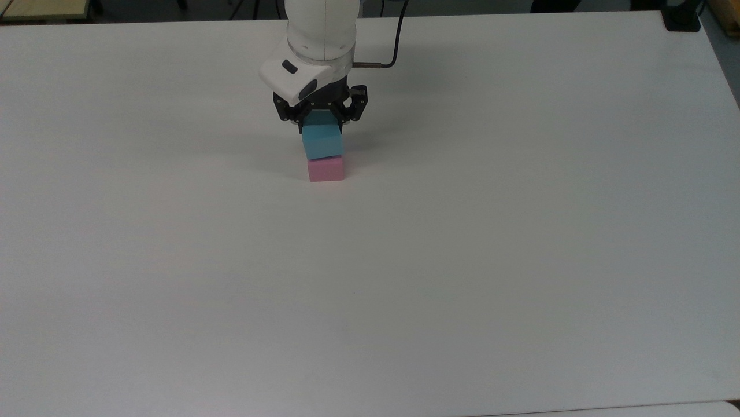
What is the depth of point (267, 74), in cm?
64.5
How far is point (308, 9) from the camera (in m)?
0.56
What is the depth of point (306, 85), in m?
0.64
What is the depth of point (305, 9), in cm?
56.4
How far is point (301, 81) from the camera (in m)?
0.64
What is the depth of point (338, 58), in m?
0.64
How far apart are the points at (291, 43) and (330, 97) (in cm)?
10.3
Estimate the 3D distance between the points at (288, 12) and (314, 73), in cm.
7.8
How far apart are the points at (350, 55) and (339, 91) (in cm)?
7.5
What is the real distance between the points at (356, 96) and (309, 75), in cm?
14.6
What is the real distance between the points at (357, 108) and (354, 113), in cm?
1.7
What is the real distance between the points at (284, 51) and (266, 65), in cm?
2.9
